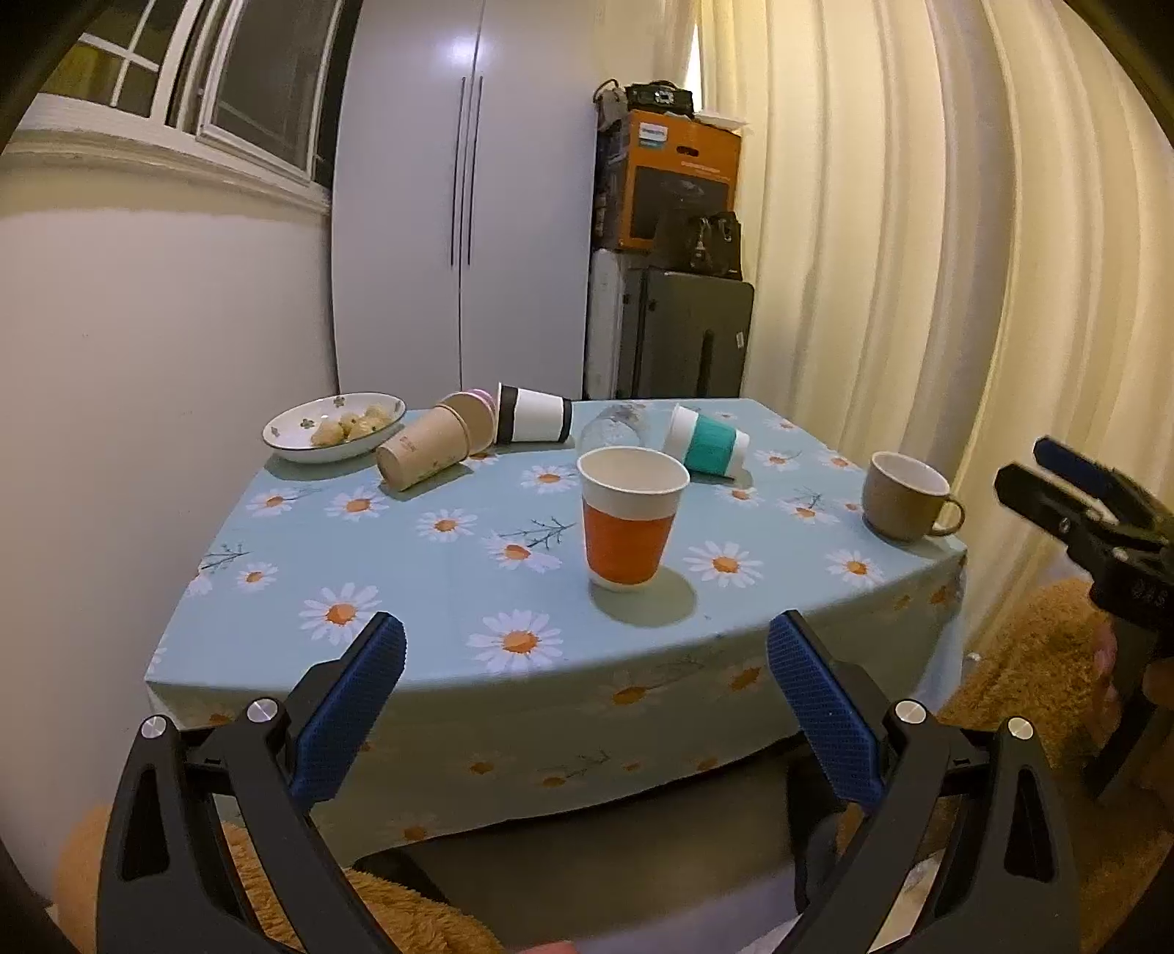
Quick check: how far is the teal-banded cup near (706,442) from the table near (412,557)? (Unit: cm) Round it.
32 centimetres

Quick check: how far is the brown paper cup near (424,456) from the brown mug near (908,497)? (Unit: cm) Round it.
49 centimetres

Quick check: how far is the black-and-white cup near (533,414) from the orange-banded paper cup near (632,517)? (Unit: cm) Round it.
28 centimetres

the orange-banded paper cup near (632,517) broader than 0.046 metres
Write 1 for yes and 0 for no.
1

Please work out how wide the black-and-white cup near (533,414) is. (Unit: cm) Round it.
9 centimetres

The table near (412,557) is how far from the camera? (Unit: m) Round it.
0.35 metres

